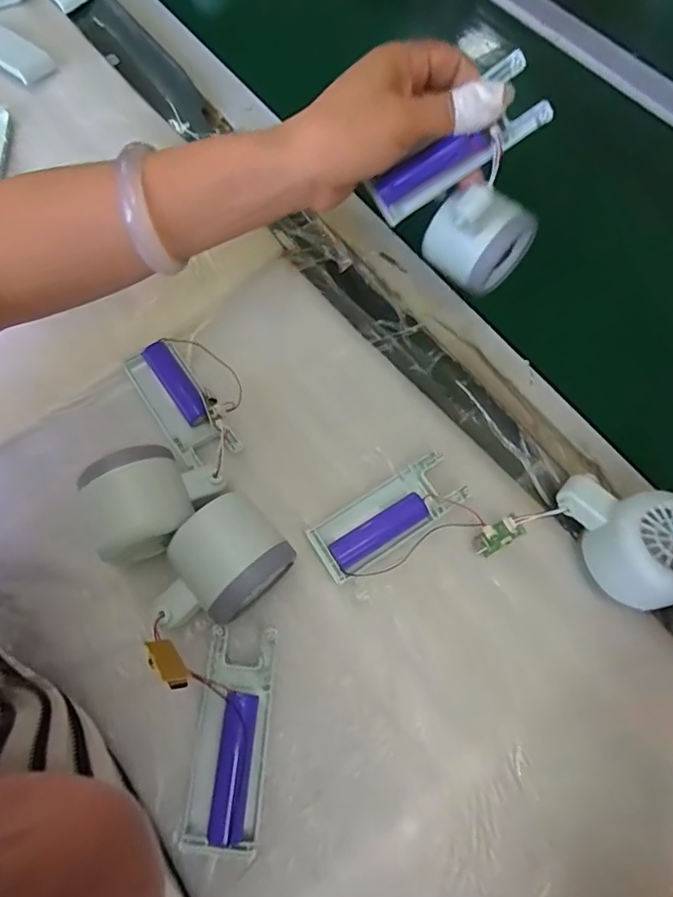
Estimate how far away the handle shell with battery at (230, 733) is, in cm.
28.5
